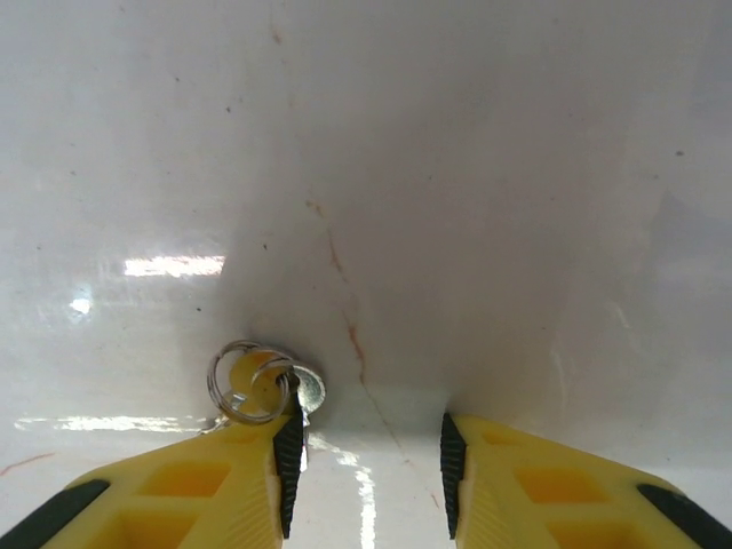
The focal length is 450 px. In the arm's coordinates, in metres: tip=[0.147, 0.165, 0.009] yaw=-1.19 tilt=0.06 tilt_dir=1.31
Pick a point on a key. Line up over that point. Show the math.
Key: pixel (307, 389)
Going straight down, the gripper lands at: (370, 435)
Offset right in the picture ≈ -0.012 m
Offset up in the picture ≈ 0.012 m
Picture right, in the arm's axes = (cos(yaw), sin(yaw)) = (cos(-1.19), sin(-1.19)) = (0.372, -0.928)
Picture up, in the arm's axes = (-sin(yaw), cos(yaw)) = (0.928, 0.372)
Move = offset right × picture right + offset up × picture up = -0.012 × (0.372, -0.928) + 0.012 × (0.928, 0.372) = (0.007, 0.016) m
Goal = tip + move = (0.147, 0.165) + (0.007, 0.016) = (0.154, 0.181) m
Length of the move = √(0.007² + 0.016²) = 0.017 m
Lined up already (within 0.02 m)? 0.017 < 0.02, so yes
